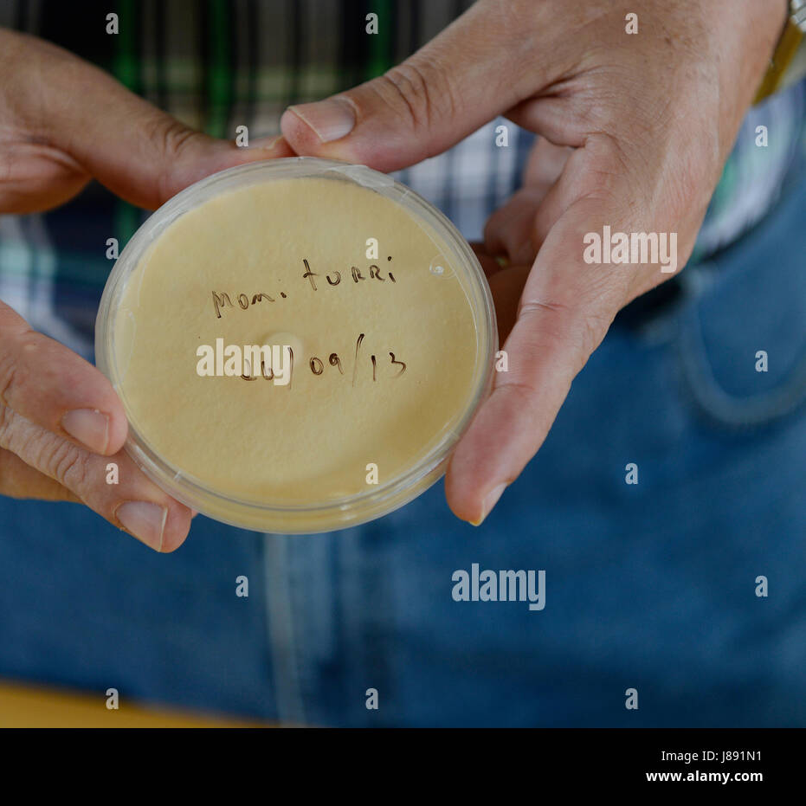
How broad is the petri dish rim? Give it in cm. -> Looks like 9.2 centimetres.
I'm curious how wide the clear petri dish is. Give it in cm. -> About 9.2 centimetres.
Range to the petri dish rim? Give it in cm. -> Approximately 29.4 centimetres.
Tell me how far into the scene the clear petri dish sits, measured from the camera. Give it in cm. -> Estimated at 29.6 centimetres.
